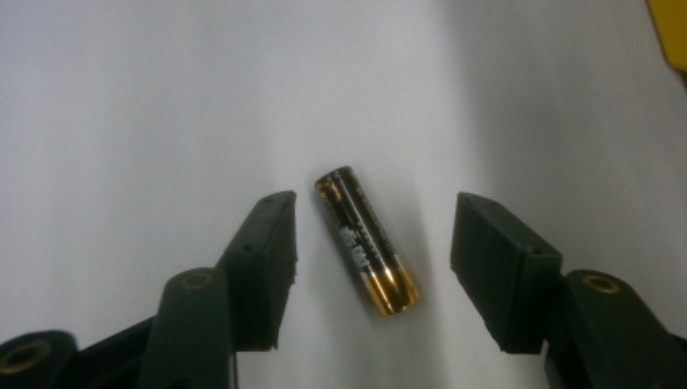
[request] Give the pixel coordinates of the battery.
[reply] (366, 239)
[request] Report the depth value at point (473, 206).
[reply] 86 millimeters
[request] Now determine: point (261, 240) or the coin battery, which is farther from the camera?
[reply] Not visible
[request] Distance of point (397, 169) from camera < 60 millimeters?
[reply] No
